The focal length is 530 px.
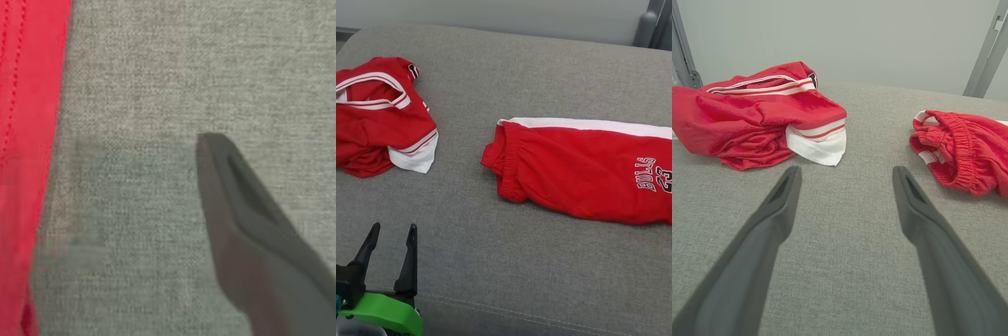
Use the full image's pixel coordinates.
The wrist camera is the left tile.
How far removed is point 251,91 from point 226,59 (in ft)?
0.038

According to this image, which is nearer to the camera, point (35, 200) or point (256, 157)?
point (35, 200)

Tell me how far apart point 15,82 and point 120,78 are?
32 millimetres

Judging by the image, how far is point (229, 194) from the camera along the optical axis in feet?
0.308

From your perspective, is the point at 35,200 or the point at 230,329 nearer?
the point at 35,200

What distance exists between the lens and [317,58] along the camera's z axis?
16.6 centimetres

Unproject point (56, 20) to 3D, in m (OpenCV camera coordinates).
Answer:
(-0.030, -0.040, 0.141)

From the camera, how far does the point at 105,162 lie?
0.156 metres

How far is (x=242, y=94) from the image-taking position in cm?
16.2

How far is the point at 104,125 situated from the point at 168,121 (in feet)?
0.061

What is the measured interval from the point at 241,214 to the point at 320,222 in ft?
0.280

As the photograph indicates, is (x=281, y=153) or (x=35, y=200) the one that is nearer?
(x=35, y=200)

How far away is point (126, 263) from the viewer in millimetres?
159

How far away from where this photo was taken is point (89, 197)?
15.6 centimetres

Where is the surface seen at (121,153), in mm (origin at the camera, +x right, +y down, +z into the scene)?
(-14, -4, 156)

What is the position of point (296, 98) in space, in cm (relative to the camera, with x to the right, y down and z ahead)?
(3.7, -2.1, 16.5)

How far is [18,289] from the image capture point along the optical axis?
135 millimetres

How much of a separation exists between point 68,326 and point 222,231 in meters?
0.083

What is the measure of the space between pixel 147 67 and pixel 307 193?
59 millimetres

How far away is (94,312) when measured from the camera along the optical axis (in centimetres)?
15.9

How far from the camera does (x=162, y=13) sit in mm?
156
